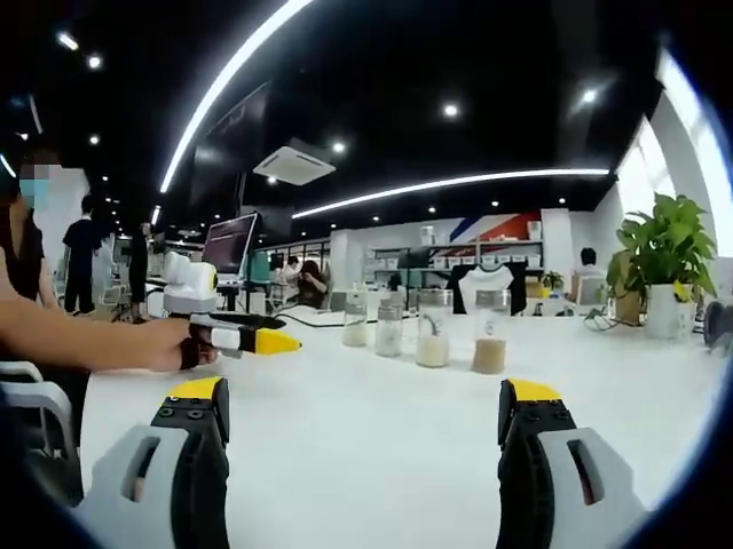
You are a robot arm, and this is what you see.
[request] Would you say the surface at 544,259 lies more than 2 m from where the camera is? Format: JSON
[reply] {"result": true}
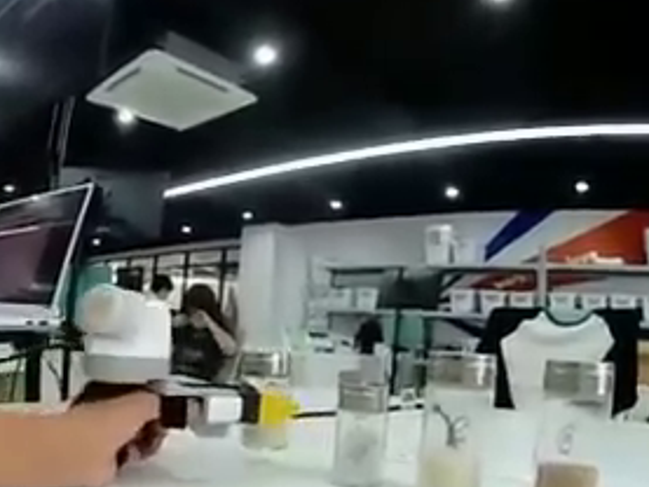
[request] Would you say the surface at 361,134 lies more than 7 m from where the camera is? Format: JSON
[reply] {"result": false}
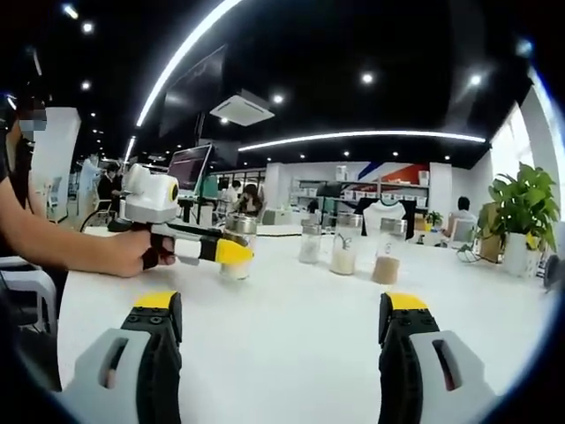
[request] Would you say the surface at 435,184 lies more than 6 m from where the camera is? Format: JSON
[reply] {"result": false}
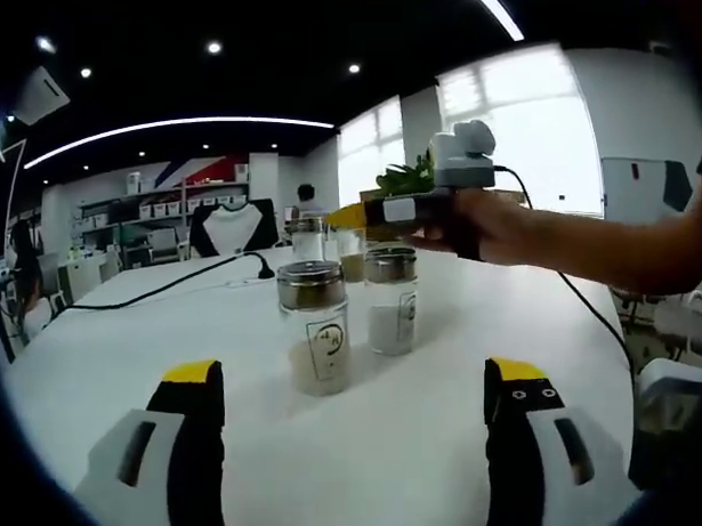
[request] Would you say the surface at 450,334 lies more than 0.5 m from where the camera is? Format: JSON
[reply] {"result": false}
